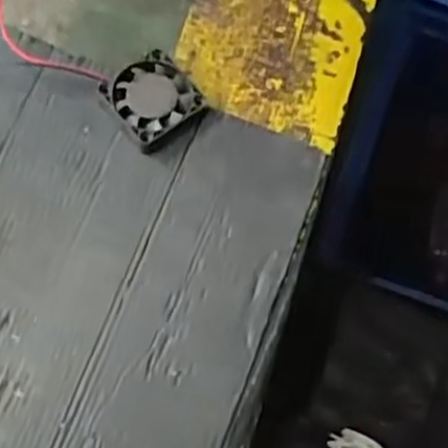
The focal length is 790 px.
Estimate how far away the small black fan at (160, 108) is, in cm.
38.3
